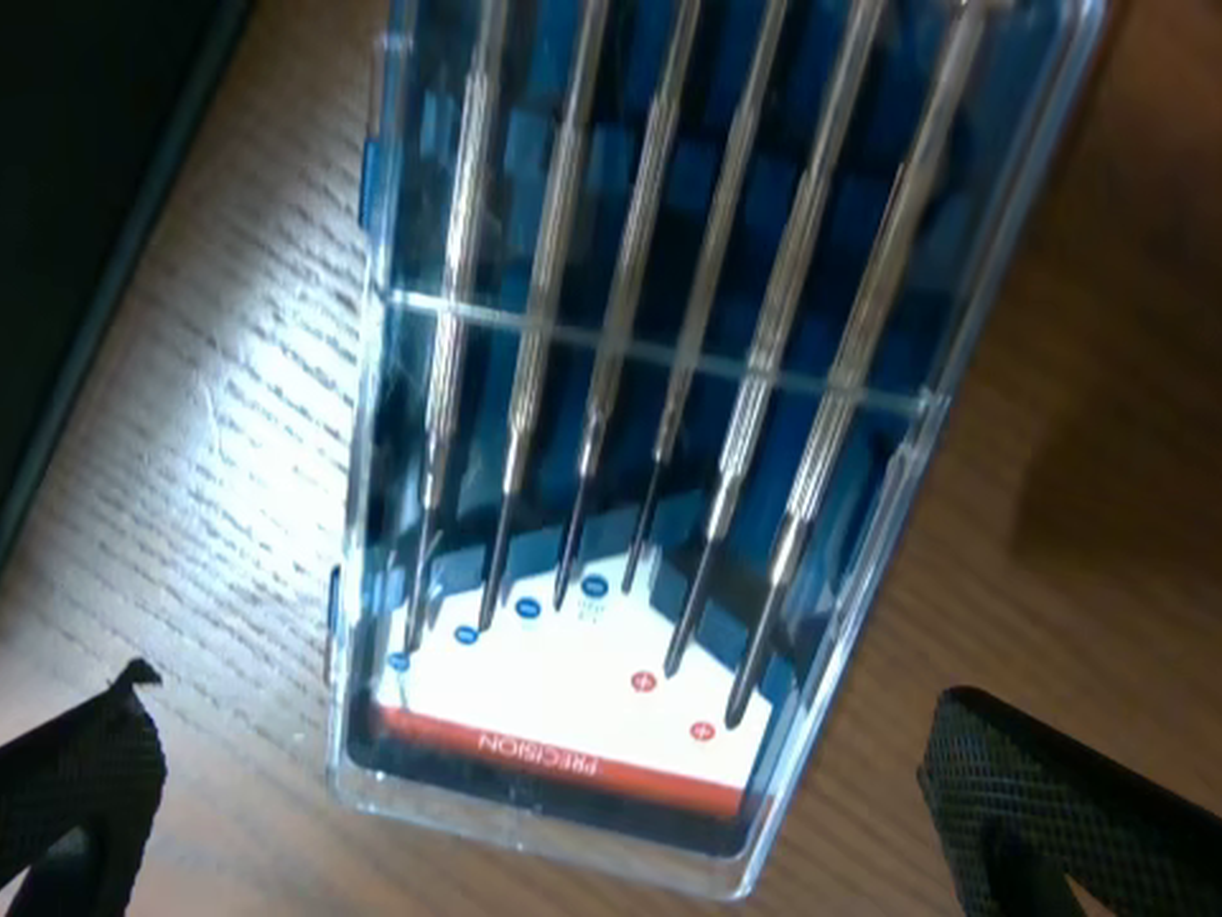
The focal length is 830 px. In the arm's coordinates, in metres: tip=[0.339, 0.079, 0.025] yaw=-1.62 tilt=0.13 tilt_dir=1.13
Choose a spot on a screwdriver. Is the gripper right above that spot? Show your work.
Screwdriver: pixel (958, 54)
Where the gripper would land: (561, 606)
Error right in the image: about 0.043 m
Error up in the image: about 0.075 m
Image right, in the arm's axes = (cos(yaw), sin(yaw)) = (cos(-1.62), sin(-1.62)) = (-0.049, -0.999)
Image up, in the arm's axes = (-sin(yaw), cos(yaw)) = (0.999, -0.049)
Move = error right * image right + error up * image up = 0.043 * (-0.049, -0.999) + 0.075 * (0.999, -0.049) = (0.073, -0.047) m
Goal = tip + move = (0.339, 0.079) + (0.073, -0.047) = (0.412, 0.032) m
Length of the move = sqrt(0.073^2 + (-0.047)^2) = 0.087 m
Lined up (within 0.02 m)? 0.087 >= 0.02, so no
